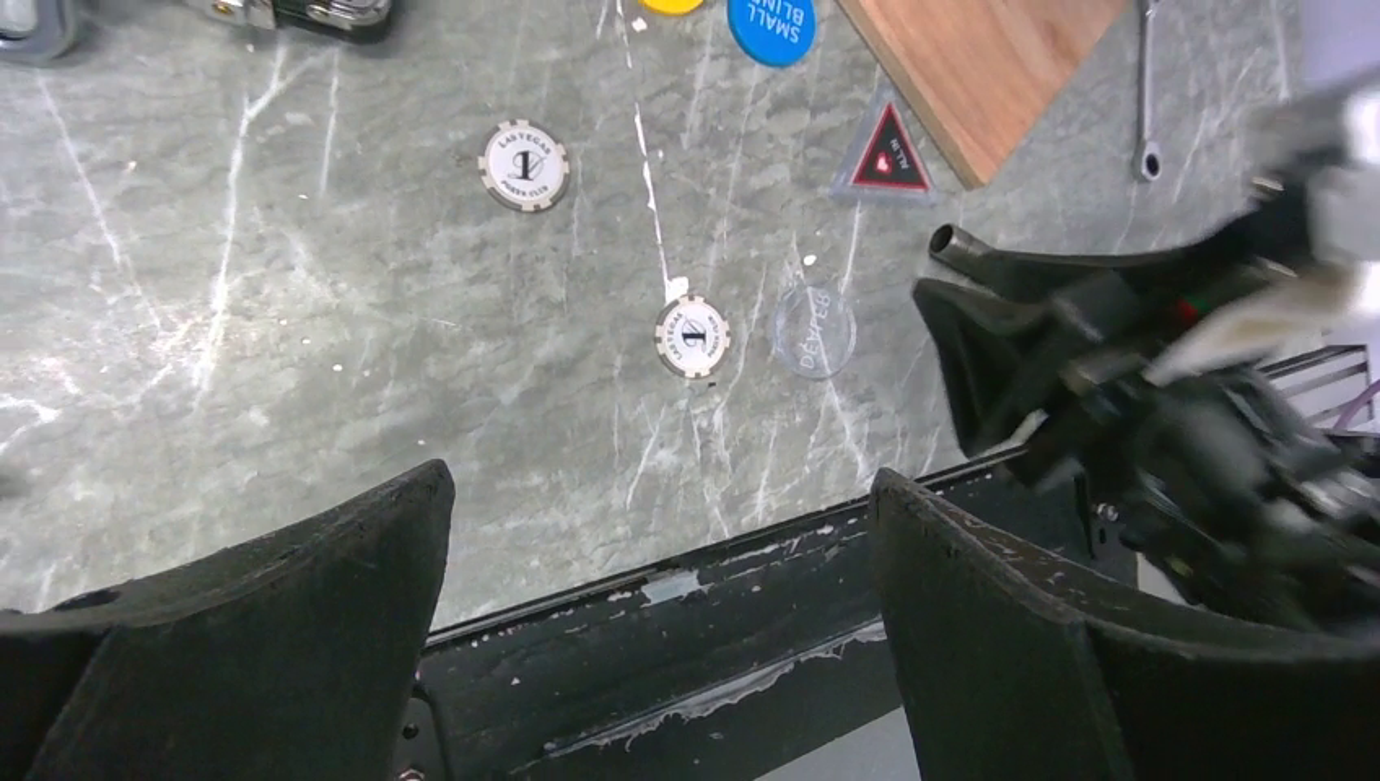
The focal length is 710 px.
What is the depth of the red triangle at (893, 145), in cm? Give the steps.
True size ≈ 4.2 cm
Opposite edges: (890, 188), (896, 112)
Apparent size = √((896 - 890)² + (188 - 112)²) = 76 px
Depth = focal length × true size / apparent size = 710 × 4.2 / 76 = 39.2 cm
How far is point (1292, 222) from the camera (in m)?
0.177
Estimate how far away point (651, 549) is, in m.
0.342
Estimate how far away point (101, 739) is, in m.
0.061
